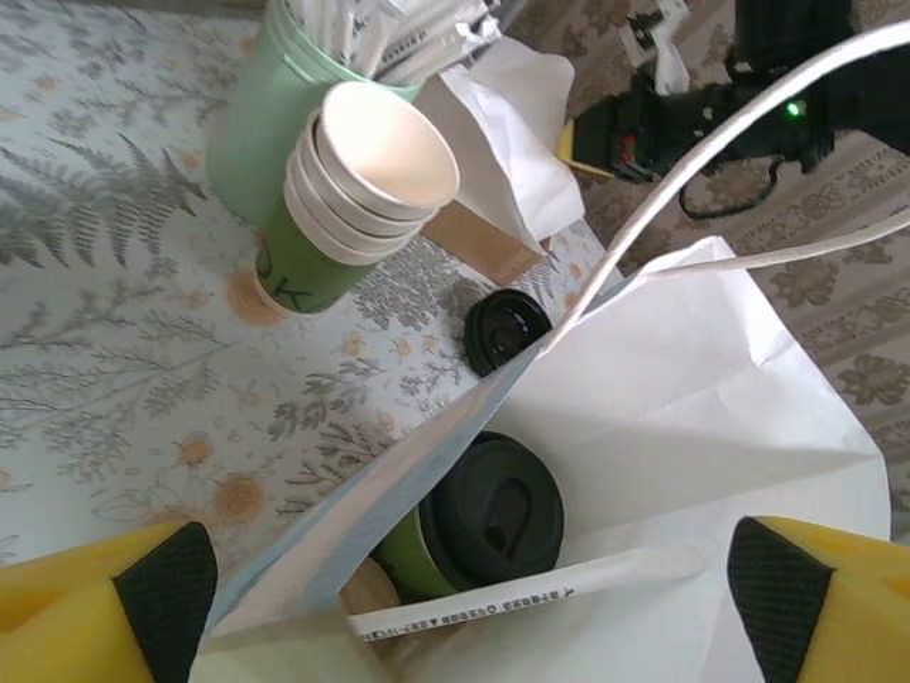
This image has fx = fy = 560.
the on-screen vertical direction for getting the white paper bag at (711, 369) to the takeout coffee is down
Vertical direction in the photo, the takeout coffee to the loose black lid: up.
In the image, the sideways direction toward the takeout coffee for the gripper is right.
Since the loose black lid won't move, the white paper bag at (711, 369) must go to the left in the image to meet it.
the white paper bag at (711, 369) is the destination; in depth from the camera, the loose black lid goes closer
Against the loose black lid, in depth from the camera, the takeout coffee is closer.
